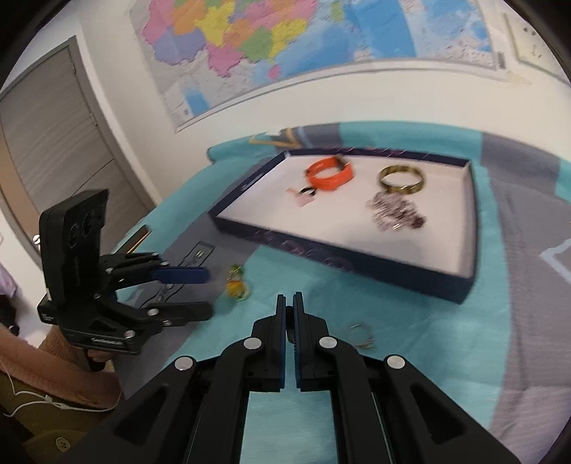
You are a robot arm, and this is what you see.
pixel (464, 327) compared to pixel (267, 95), nearer:
pixel (464, 327)
pixel (186, 227) z-depth:
13 in
less depth (pixel (319, 95) vs pixel (129, 154)):
pixel (319, 95)
pixel (280, 163) camera distance:
14 in
pixel (186, 227)–pixel (129, 154) distance:
49 in
pixel (139, 340) depth:
5 in
est. distance pixel (267, 95) to pixel (464, 327):
20 in
